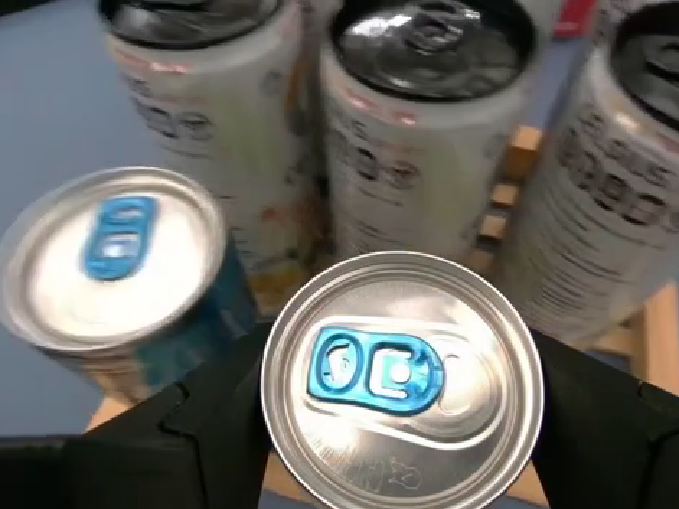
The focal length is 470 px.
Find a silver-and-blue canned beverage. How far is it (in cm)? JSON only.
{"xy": [120, 290], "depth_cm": 9.7}
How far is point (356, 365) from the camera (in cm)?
8.2
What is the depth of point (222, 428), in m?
0.070
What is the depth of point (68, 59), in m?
0.382
